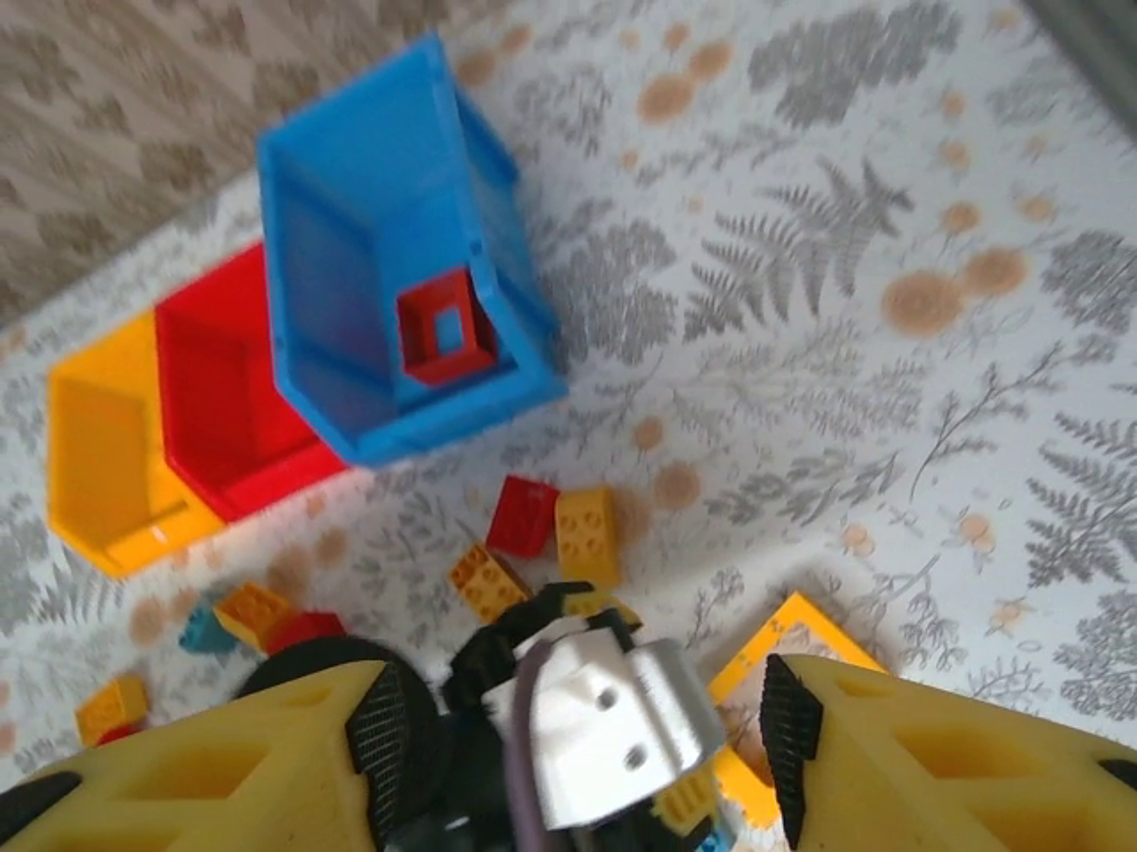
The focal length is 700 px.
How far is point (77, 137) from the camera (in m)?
0.62
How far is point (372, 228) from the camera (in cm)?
57.1
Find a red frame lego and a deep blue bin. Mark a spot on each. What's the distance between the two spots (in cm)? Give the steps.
Red frame lego: at (448, 291), depth ≈ 50.3 cm
Deep blue bin: at (388, 178), depth ≈ 53.9 cm
Gap across the image ≈ 11.0 cm
Depth gap = 53.9 − 50.3 = 3.6 cm
Distance = √(gap across the image² + depth gap²) = √(11.0² + 3.6²) = 11.6 cm
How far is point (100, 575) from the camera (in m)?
0.59
